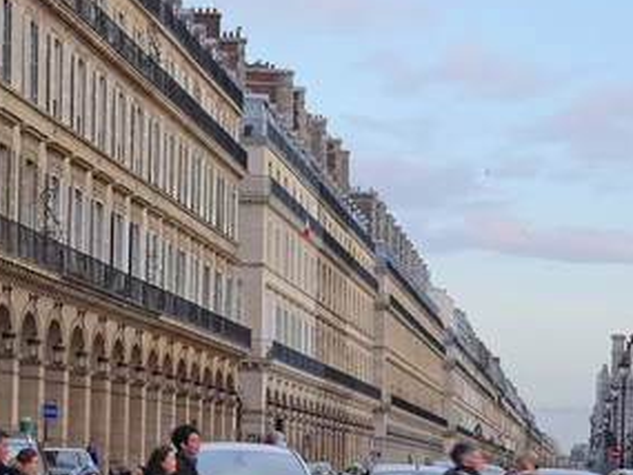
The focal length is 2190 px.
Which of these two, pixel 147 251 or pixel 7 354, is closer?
pixel 7 354

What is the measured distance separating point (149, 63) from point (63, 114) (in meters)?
12.6

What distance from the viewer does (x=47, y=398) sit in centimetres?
6523

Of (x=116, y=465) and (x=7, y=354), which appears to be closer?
(x=7, y=354)

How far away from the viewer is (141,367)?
7675cm

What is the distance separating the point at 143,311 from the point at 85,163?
8.98 metres

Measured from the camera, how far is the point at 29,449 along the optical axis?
59.3 ft

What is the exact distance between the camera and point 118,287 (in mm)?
71157

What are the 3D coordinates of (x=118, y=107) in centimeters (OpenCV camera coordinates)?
(-654, -430, 7278)

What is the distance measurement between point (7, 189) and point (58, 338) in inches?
285

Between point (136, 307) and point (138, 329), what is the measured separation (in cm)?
246

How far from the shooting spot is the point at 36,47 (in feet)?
203

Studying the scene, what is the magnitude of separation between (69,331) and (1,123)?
9332 millimetres

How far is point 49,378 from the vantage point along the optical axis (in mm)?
64860

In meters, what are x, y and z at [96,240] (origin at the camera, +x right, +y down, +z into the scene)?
(-6.95, 0.11, 69.56)

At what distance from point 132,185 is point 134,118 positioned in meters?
2.89

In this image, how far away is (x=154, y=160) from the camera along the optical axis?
78624 mm

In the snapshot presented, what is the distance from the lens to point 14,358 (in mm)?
58497

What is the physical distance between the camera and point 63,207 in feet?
213

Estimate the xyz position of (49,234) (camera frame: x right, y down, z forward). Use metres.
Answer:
(-7.55, -0.09, 62.36)

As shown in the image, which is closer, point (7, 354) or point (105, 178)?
point (7, 354)
